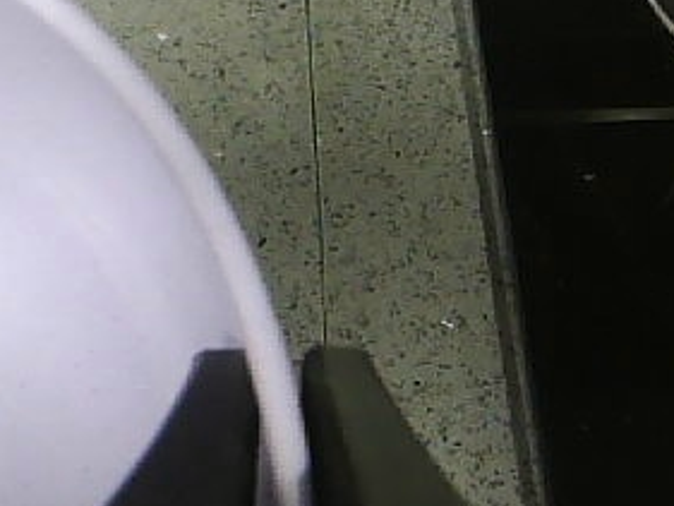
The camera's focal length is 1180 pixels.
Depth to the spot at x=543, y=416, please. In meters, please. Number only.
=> 0.342
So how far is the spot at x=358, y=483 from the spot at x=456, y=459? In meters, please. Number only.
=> 0.254
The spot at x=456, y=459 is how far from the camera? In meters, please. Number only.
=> 0.340
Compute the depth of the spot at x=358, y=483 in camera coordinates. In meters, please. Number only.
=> 0.091
